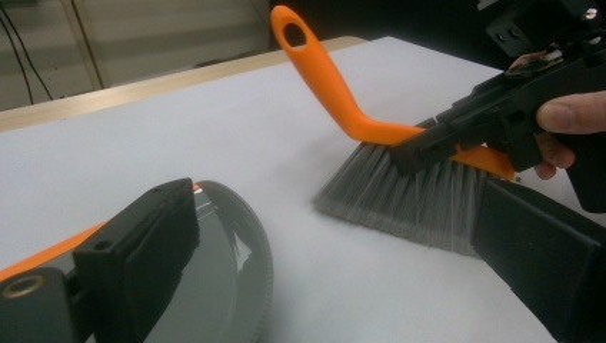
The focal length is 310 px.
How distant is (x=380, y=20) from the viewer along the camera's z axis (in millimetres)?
1049

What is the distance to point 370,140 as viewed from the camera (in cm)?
22.3

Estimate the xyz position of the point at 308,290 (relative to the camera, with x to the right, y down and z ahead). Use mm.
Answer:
(4, 73, 187)

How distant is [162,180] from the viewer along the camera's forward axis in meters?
0.253

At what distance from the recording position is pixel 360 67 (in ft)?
1.619

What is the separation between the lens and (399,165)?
0.215 m

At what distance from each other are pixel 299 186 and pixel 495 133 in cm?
14.4

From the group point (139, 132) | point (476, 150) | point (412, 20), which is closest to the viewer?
point (476, 150)

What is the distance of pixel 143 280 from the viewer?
0.223ft

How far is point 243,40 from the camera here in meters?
1.636

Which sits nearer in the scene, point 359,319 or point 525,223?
point 525,223

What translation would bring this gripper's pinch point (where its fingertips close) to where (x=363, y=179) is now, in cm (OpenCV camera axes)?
(3.5, 0.0, 11.5)

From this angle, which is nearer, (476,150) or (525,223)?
(525,223)

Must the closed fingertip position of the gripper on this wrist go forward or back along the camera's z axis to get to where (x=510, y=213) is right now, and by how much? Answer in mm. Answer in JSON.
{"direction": "back", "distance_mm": 39}

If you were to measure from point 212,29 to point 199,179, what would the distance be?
4.782 ft

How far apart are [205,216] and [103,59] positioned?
4.455 feet

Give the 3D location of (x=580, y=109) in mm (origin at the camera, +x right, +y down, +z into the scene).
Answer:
(146, -32, 161)

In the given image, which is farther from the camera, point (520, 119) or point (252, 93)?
point (252, 93)

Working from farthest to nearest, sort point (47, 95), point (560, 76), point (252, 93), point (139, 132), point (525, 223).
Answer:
point (47, 95), point (252, 93), point (139, 132), point (560, 76), point (525, 223)

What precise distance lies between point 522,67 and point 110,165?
32.4 cm

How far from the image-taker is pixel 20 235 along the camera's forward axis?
0.202 meters

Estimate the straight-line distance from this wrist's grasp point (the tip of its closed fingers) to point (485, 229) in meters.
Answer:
0.050

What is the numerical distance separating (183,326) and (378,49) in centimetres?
55.6

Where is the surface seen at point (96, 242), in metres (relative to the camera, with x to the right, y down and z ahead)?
(-0.042, 0.015, 0.063)

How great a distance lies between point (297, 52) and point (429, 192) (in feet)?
0.444

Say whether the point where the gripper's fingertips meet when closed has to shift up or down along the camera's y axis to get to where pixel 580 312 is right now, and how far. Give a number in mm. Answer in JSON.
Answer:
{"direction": "down", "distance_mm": 20}

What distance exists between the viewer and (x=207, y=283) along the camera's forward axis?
183 mm
